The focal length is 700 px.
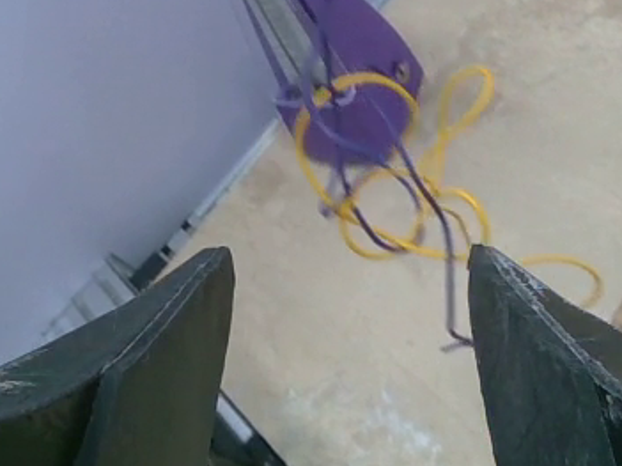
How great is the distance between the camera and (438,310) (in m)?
0.483

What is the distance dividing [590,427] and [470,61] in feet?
1.782

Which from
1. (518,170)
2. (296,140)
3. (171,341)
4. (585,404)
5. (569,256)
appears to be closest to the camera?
(585,404)

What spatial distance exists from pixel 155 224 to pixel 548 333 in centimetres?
63.3

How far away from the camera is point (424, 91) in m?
0.588

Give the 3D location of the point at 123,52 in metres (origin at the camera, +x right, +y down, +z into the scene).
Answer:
(-0.162, -0.157, 0.603)

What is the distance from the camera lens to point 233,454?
51.2cm

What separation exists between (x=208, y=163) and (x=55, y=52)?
0.187 metres

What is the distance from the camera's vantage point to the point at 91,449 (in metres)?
0.074

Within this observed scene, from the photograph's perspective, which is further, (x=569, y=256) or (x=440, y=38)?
(x=440, y=38)

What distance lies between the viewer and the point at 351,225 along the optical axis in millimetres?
559

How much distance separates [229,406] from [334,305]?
109 mm

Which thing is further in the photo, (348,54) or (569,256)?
(348,54)

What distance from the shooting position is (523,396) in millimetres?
100

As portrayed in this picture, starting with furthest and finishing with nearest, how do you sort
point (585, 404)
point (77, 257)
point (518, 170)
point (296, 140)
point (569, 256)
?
point (77, 257)
point (296, 140)
point (518, 170)
point (569, 256)
point (585, 404)

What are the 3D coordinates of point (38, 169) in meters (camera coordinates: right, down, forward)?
(-0.232, -0.055, 0.606)

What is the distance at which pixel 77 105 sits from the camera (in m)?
0.600

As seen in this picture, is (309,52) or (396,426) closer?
(396,426)

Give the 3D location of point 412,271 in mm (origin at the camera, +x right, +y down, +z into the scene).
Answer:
(74, 28, 508)

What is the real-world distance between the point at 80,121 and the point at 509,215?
14.58 inches

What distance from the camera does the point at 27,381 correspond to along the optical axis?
3.13 inches

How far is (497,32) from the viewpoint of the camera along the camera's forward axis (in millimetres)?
577

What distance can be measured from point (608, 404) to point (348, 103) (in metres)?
0.474
